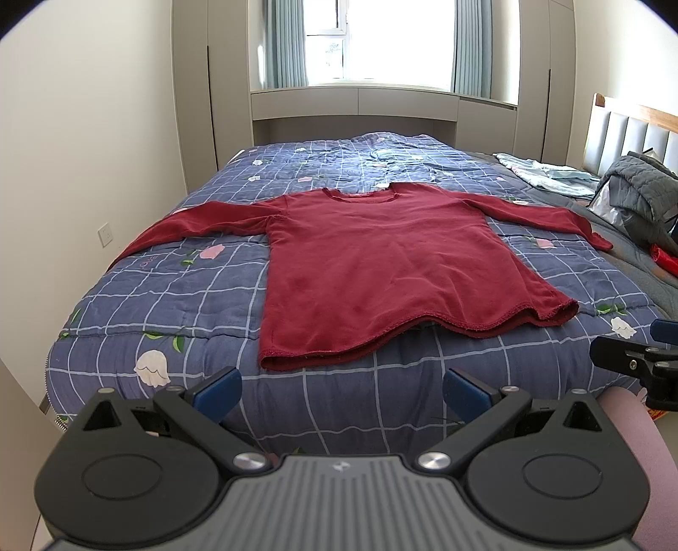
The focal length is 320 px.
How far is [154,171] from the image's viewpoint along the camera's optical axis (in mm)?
1537

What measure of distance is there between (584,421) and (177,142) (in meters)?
2.327

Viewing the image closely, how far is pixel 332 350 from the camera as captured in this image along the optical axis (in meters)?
0.279

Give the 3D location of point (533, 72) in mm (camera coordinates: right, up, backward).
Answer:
(1347, 1564, -1496)

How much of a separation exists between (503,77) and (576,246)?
2189 millimetres

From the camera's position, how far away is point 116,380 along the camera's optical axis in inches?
10.87

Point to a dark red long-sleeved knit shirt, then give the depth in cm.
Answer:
(381,271), 40.7 cm

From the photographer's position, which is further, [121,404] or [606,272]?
[606,272]

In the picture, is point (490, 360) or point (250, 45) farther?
point (250, 45)

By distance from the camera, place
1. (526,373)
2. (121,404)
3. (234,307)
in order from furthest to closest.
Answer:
(234,307), (526,373), (121,404)

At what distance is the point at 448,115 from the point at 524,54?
0.819m

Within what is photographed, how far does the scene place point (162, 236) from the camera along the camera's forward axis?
520 mm

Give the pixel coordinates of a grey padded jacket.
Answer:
(639,186)

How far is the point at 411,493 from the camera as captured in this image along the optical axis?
1.98 inches

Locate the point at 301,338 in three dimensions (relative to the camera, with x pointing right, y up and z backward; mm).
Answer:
(-40, -43, -304)

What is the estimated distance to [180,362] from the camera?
285 millimetres

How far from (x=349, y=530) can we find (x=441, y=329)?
27.9cm

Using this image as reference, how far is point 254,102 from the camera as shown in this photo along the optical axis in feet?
5.572

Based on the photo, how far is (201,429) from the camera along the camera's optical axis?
7.0 cm
